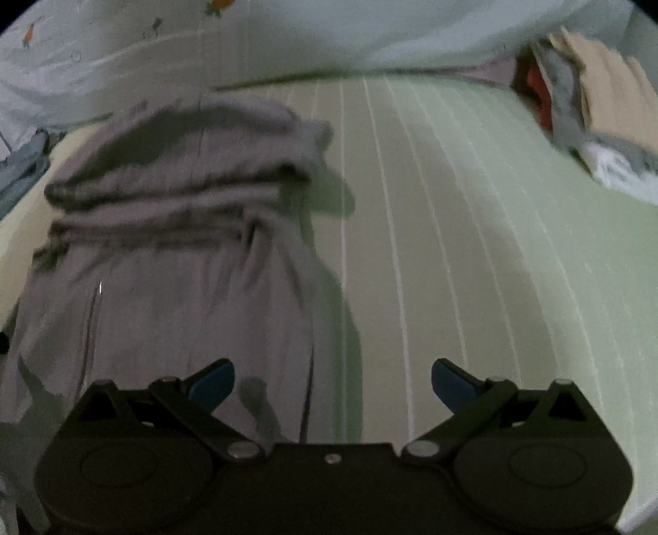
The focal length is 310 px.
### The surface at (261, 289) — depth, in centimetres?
20.0

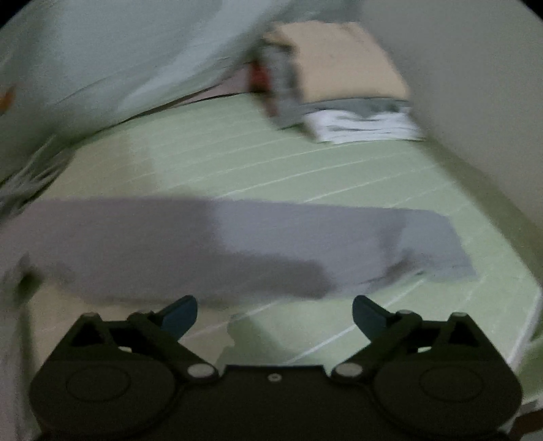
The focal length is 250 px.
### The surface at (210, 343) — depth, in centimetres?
17.0

